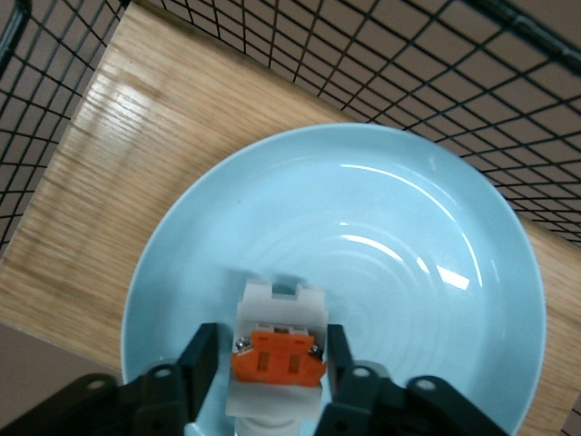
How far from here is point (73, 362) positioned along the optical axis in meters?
0.309

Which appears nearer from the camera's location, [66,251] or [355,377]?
[355,377]

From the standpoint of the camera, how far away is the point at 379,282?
0.165 meters

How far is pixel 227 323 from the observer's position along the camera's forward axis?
159mm

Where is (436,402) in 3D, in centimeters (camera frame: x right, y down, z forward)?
(4.1, 5.2, 10.0)

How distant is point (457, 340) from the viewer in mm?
172

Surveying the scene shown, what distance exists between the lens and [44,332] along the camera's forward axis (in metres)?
0.154

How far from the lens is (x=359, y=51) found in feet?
1.035

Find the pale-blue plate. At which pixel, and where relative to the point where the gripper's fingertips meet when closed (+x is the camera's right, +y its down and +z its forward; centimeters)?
[427, 236], offset (7.2, -5.5, -0.2)

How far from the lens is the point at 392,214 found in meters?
0.159

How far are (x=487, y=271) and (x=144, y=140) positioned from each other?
0.550ft

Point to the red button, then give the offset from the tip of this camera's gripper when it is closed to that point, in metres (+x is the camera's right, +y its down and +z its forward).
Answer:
[275,356], offset (0.004, -0.011, -0.030)

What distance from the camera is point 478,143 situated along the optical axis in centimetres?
34.3

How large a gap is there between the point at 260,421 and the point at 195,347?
3.9 cm

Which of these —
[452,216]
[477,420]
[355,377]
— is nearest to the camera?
[477,420]

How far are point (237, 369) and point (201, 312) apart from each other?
0.034 metres

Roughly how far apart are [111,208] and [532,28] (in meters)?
0.156

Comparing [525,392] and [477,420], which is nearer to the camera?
[477,420]

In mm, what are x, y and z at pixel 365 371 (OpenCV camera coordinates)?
(24, 50, 117)
